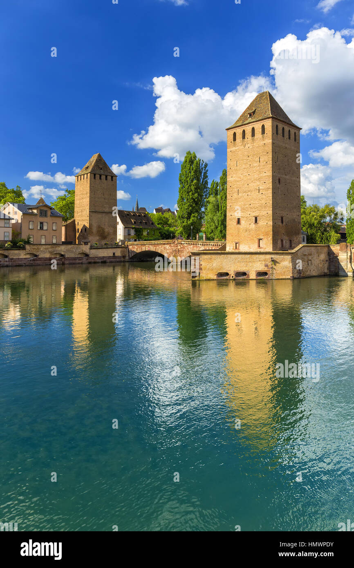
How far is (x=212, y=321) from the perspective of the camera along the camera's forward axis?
778 inches

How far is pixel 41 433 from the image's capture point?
8.62 meters

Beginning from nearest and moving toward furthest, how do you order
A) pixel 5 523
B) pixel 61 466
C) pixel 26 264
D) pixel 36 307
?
1. pixel 5 523
2. pixel 61 466
3. pixel 36 307
4. pixel 26 264

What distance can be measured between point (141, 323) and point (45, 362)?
6779 mm

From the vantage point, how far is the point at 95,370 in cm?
1266

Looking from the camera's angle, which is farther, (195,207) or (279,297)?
(195,207)

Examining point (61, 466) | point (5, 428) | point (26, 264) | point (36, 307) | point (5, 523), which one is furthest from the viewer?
point (26, 264)

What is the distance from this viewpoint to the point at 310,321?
1934 cm

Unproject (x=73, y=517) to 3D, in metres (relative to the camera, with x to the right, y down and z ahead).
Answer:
(-1.66, 3.76, 6.07)

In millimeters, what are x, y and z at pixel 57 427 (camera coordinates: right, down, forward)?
(-2825, 3374, 8883)

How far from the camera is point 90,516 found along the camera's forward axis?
6094mm

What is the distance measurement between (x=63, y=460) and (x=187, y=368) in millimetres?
5828

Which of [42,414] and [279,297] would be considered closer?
[42,414]

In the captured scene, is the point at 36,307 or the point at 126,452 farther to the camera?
the point at 36,307

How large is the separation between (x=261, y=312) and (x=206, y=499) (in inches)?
630

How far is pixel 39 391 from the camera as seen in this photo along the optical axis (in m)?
11.0

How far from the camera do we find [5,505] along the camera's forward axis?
6.35 meters

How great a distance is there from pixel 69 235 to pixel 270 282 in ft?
178

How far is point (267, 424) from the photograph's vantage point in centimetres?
900

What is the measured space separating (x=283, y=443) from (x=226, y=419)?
1.50m

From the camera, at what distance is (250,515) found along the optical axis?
6160mm

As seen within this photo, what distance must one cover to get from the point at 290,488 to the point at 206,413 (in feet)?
9.99

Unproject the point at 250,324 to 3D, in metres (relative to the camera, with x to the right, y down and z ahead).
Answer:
(3.66, 2.01, 18.83)
